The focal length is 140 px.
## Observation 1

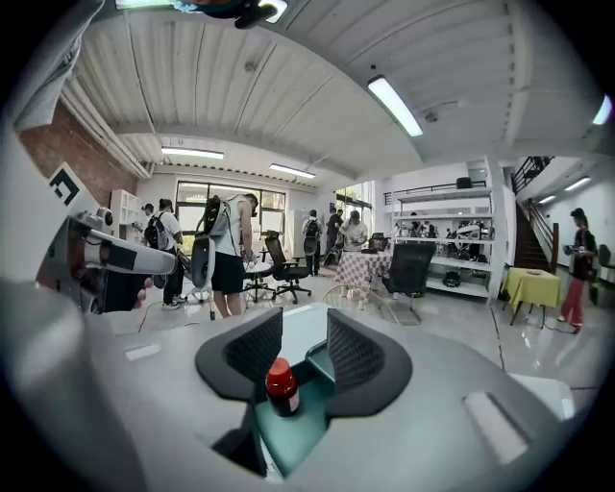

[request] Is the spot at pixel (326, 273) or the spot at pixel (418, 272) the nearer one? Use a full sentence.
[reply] Weighing the spot at pixel (326, 273) against the spot at pixel (418, 272) for camera distance, the nearer is the spot at pixel (418, 272).
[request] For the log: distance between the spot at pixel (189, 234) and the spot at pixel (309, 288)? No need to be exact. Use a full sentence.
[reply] The segment joining the spot at pixel (189, 234) and the spot at pixel (309, 288) has a length of 380 cm.
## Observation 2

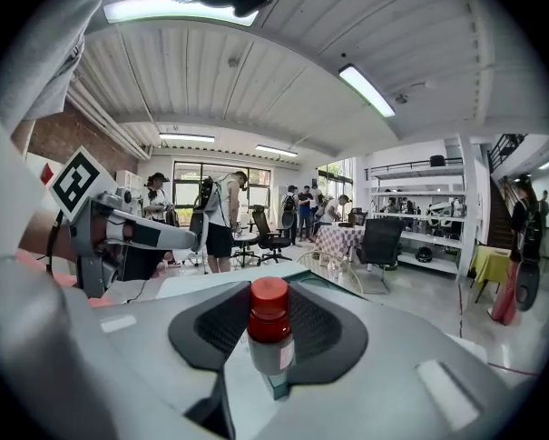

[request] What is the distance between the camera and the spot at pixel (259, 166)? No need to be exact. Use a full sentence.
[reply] Along the camera's viewing axis, the spot at pixel (259, 166) is 484 cm out.
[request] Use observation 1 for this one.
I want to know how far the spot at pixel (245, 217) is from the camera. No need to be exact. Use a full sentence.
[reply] The z-distance from the camera to the spot at pixel (245, 217) is 131 cm.
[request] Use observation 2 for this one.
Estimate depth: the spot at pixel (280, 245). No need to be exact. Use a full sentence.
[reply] Looking through the camera, the spot at pixel (280, 245) is about 239 cm away.
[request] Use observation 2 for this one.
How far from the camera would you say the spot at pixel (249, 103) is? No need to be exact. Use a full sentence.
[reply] The spot at pixel (249, 103) appears at a camera distance of 197 cm.
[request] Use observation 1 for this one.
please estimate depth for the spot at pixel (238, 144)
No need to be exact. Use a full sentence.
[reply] Measured from the camera, the spot at pixel (238, 144) is 229 cm away.
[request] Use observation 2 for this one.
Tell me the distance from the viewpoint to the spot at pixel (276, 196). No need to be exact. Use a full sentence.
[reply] Measured from the camera, the spot at pixel (276, 196) is 498 cm away.
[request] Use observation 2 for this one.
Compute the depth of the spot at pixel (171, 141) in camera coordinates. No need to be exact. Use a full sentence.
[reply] By my estimate, the spot at pixel (171, 141) is 305 cm from the camera.
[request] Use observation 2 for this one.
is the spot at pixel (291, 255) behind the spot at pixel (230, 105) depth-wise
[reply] Yes.
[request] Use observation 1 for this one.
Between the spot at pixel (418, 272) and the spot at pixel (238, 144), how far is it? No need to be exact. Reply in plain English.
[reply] Straight-line distance, the spot at pixel (238, 144) to the spot at pixel (418, 272): 345 cm.
